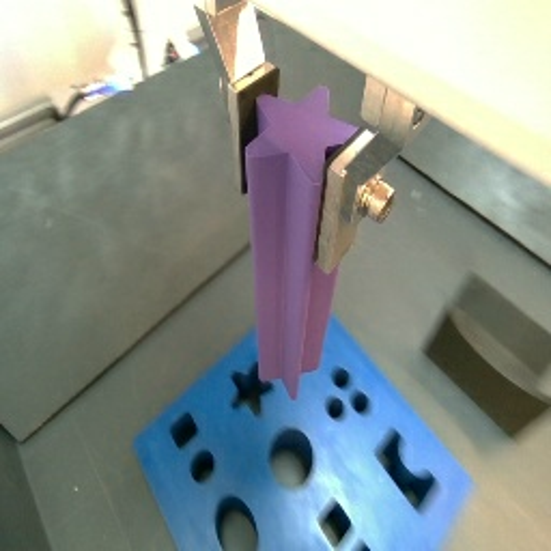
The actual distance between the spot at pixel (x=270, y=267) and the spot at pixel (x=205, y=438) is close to 20 cm.
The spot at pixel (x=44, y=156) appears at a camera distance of 36 cm.
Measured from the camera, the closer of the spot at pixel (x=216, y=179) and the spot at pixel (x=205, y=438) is the spot at pixel (x=205, y=438).
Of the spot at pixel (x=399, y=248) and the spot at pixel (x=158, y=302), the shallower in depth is the spot at pixel (x=158, y=302).
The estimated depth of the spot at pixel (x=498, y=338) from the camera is 37 cm.
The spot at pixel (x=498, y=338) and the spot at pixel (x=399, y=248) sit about 17 cm from each other.
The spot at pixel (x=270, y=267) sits 17 cm from the camera.
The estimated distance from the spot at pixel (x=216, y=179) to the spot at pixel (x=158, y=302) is 15 cm.
